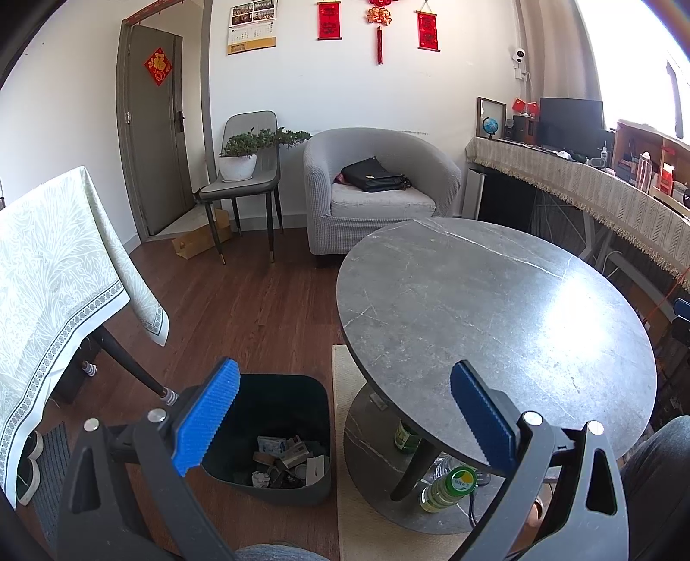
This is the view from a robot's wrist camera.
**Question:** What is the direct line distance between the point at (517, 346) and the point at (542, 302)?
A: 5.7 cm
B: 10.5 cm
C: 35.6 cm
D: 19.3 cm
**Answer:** B: 10.5 cm

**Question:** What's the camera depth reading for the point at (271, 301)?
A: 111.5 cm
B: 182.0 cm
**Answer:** A: 111.5 cm

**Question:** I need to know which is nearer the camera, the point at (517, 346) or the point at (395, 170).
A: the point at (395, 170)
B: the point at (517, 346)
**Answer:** B: the point at (517, 346)

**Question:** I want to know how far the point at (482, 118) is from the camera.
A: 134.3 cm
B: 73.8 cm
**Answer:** A: 134.3 cm

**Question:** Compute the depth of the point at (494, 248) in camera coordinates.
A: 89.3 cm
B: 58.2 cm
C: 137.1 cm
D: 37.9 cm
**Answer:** D: 37.9 cm

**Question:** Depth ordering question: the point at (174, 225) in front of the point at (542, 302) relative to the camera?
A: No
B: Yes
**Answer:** A: No

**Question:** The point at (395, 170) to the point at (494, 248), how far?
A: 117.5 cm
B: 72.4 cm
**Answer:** A: 117.5 cm

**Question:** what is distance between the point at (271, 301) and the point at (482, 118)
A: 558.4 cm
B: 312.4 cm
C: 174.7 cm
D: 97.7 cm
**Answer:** C: 174.7 cm

